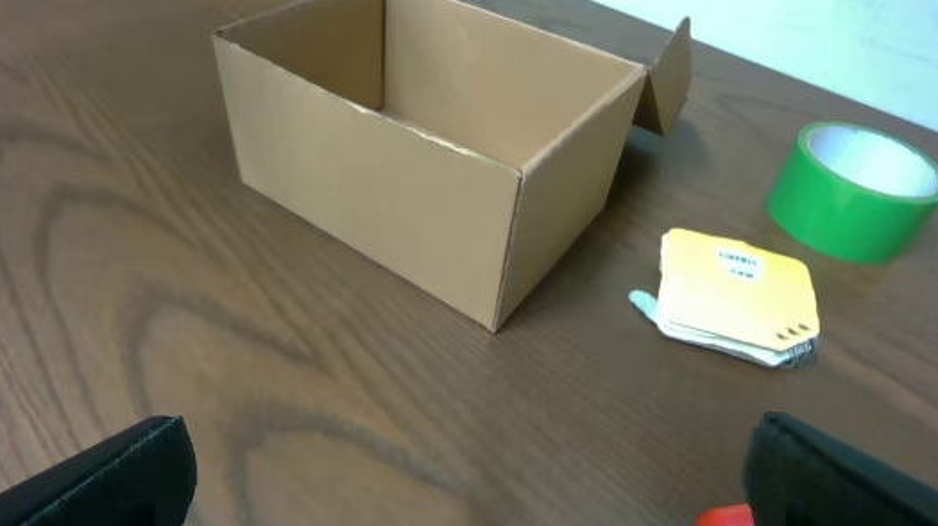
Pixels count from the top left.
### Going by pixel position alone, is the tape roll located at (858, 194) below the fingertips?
Nope.

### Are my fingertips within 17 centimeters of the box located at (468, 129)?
Nope.

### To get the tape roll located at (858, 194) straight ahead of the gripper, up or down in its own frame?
The gripper should go down.

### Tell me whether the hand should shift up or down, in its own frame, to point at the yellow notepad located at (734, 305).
It's down in the gripper's frame.

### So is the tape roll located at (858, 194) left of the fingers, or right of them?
Right, I think.

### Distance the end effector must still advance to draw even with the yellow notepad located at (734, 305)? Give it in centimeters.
19.0 centimeters.

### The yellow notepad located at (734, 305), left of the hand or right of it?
Right!

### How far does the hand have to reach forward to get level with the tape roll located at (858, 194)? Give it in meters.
0.249 meters along the approach axis.

